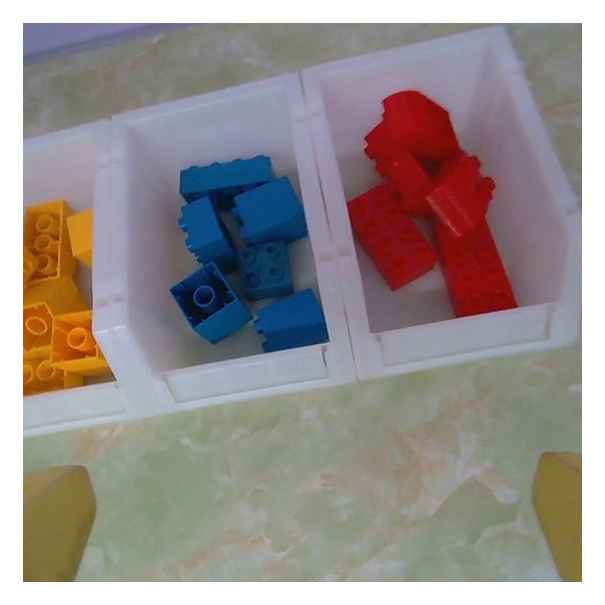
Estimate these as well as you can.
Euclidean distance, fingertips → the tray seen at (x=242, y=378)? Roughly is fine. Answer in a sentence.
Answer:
I estimate 17 cm.
